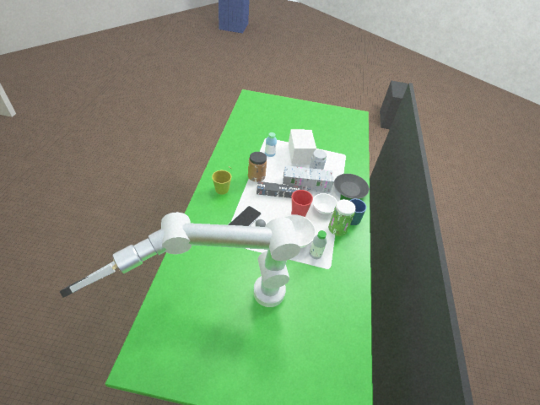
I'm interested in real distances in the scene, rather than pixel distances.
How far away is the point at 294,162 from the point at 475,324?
1341mm

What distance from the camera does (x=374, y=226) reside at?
200.4cm

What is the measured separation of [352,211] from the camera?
1294 mm

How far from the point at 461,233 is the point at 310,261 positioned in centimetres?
153.9

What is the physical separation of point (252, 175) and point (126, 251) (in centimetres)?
70.1

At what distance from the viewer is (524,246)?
2.31m

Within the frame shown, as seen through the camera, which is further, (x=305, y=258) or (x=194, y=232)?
(x=305, y=258)

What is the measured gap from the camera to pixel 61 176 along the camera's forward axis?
236.7 centimetres

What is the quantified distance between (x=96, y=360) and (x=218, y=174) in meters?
1.04

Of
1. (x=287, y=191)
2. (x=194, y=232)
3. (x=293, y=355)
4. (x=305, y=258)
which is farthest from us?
(x=287, y=191)

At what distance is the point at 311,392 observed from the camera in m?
1.00

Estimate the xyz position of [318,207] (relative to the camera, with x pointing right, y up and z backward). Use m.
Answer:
(0.204, -0.023, -1.475)

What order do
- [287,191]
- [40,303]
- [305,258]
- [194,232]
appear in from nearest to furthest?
[194,232] < [305,258] < [287,191] < [40,303]

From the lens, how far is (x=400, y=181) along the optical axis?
1.67 m

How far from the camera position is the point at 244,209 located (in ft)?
4.68

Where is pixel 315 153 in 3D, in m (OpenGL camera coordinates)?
(0.201, 0.212, -1.533)

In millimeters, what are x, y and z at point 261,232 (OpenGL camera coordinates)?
(-22, -82, -954)

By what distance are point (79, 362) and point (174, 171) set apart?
4.317ft

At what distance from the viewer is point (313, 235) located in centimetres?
132.7

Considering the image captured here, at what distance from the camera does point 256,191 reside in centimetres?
148.5

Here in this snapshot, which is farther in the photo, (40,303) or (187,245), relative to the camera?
(40,303)

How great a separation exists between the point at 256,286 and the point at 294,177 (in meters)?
0.52

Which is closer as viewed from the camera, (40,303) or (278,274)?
(278,274)
